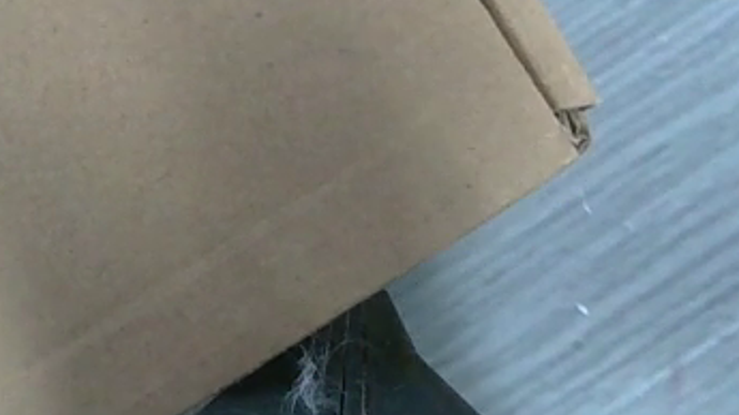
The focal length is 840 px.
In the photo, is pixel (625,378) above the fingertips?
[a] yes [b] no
[b]
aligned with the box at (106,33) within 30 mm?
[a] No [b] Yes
[a]
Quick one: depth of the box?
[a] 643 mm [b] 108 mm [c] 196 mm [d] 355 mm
[b]
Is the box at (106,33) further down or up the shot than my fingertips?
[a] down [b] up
[b]
